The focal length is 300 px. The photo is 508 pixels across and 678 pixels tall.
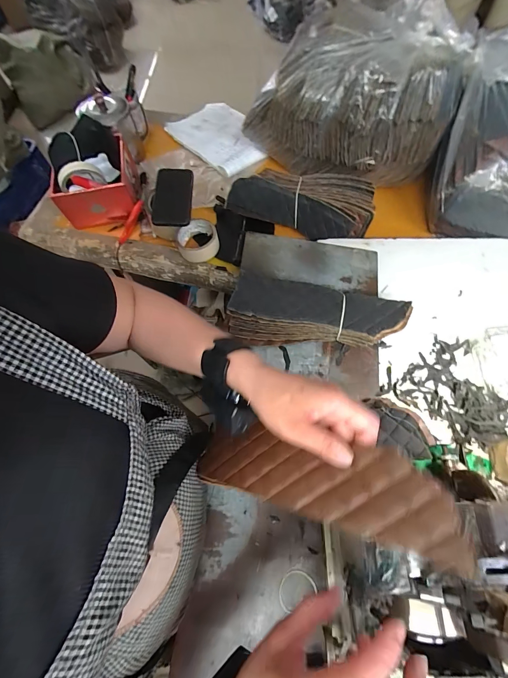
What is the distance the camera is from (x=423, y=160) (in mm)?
616

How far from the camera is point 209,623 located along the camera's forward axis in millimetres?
361

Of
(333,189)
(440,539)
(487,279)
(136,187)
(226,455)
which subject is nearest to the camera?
(440,539)

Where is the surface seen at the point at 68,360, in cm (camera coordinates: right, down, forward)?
(-12.8, 1.5, 20.7)

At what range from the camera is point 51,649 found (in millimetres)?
160

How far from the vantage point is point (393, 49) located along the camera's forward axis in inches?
21.16

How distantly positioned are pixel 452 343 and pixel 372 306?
0.529 ft

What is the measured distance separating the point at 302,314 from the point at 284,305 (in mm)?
32

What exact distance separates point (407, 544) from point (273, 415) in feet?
0.43

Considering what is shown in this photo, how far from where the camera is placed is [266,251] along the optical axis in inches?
22.90

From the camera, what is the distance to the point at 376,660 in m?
0.18

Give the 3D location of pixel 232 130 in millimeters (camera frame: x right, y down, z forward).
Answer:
(-57, -549, 789)

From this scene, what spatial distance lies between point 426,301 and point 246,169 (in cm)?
52.4

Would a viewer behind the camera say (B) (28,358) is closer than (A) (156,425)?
Yes

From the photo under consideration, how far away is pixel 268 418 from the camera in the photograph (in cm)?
25.7

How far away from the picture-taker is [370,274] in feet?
1.79

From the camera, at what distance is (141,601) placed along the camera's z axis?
0.26m

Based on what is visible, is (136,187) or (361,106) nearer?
(361,106)

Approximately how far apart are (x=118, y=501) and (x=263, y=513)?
0.902 feet

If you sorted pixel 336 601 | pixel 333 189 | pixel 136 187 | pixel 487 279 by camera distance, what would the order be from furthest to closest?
pixel 136 187
pixel 333 189
pixel 487 279
pixel 336 601

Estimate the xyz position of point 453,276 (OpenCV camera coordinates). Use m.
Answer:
(0.360, -0.113, 0.540)

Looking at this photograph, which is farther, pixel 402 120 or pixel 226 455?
pixel 402 120

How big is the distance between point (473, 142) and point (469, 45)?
16.3 centimetres
